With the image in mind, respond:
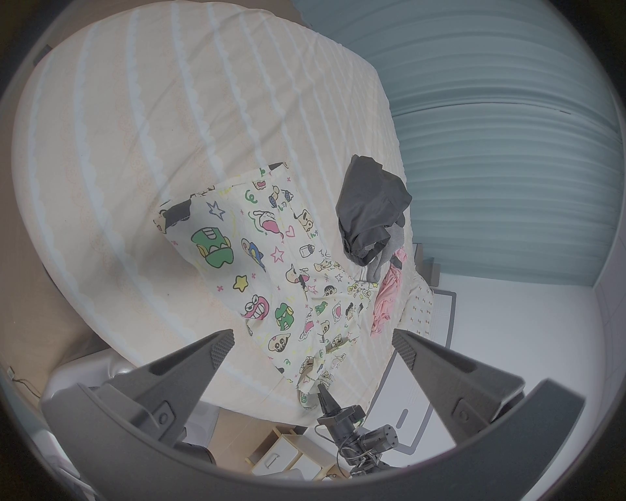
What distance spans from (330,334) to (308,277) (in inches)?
7.69

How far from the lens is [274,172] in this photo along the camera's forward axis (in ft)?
0.871

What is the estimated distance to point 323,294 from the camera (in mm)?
374

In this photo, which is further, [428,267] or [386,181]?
[428,267]

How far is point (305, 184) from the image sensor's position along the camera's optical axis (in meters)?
0.334

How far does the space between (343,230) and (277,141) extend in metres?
0.270

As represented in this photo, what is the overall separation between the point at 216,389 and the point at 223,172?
0.343 metres

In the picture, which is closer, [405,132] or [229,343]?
[229,343]

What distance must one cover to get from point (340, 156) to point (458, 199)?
1.397 m

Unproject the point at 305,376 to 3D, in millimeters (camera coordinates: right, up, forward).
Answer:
(-16, -286, 332)

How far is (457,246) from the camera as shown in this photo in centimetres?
143.0

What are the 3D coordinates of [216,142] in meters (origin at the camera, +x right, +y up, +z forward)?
(-0.134, 0.152, 0.193)

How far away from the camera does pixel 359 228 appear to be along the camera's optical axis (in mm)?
415

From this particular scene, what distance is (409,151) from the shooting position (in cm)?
115.2

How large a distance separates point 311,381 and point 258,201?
402 millimetres

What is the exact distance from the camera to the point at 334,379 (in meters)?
0.491

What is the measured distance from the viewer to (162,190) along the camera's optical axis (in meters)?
0.153

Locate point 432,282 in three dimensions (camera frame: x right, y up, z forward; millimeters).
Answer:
(1291, -346, 1563)

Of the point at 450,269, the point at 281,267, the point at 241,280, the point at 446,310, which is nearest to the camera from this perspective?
the point at 241,280

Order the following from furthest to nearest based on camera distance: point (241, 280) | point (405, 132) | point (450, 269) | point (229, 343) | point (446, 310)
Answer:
point (450, 269) → point (446, 310) → point (405, 132) → point (241, 280) → point (229, 343)

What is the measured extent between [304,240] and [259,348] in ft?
0.718

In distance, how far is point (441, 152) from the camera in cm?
100.1
